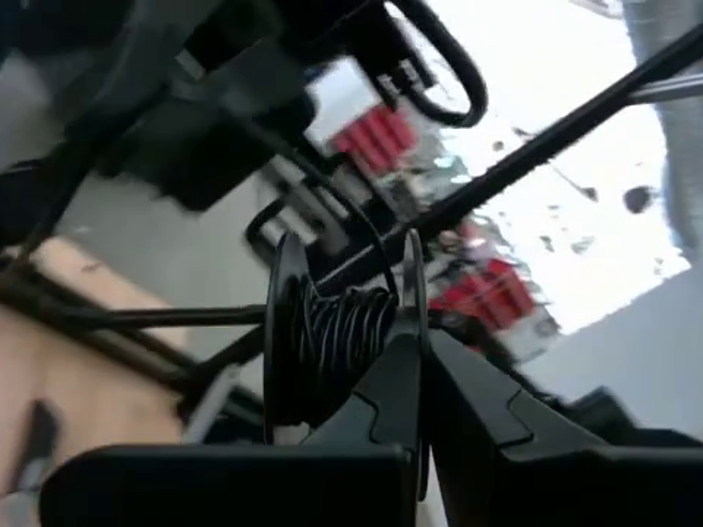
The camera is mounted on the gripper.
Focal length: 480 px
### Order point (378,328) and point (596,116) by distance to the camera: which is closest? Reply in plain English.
Closer: point (378,328)

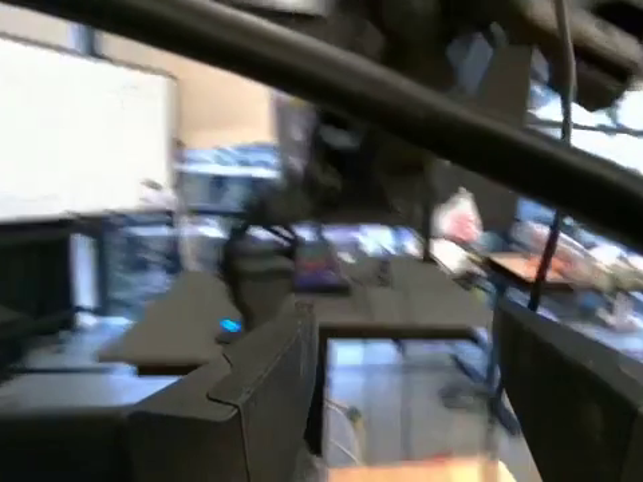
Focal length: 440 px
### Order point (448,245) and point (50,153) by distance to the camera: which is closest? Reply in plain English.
Closer: point (50,153)

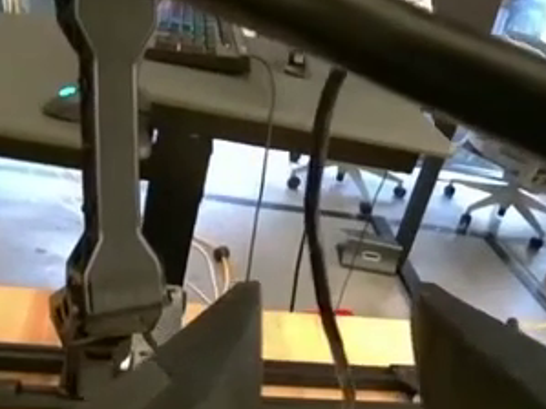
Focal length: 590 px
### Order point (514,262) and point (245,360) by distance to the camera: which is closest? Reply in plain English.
Closer: point (245,360)

